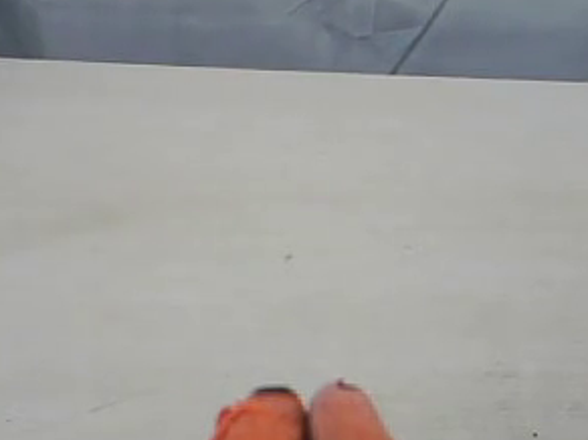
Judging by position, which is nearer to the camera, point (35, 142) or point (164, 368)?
point (164, 368)

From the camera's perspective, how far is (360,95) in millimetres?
674

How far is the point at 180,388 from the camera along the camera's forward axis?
41.0 centimetres

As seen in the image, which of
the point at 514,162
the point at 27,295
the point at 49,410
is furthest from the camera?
the point at 514,162

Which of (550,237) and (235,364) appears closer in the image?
(235,364)

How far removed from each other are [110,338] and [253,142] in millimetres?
201

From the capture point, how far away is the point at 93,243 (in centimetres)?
49.4

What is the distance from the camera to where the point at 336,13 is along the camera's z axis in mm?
773

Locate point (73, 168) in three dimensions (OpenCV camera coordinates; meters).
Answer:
(-0.123, -0.029, 0.556)

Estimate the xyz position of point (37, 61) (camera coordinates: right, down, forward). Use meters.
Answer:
(-0.174, -0.108, 0.673)

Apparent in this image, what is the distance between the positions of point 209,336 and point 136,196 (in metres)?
0.123

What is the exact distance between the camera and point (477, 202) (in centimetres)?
56.2

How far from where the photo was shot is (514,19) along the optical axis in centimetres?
78.6

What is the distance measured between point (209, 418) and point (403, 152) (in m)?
0.262

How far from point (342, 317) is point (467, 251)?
0.094 metres

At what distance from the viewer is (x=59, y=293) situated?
18.00 inches

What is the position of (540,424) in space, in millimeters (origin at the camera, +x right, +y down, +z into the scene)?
(100, 84, 409)

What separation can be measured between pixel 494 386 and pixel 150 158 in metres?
0.247

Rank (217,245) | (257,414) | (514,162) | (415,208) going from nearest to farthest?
(257,414) < (217,245) < (415,208) < (514,162)

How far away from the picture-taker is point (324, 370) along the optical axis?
1.402 ft

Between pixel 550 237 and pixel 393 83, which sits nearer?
pixel 550 237

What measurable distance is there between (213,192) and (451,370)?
17.8 centimetres

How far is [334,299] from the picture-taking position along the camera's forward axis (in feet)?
1.542
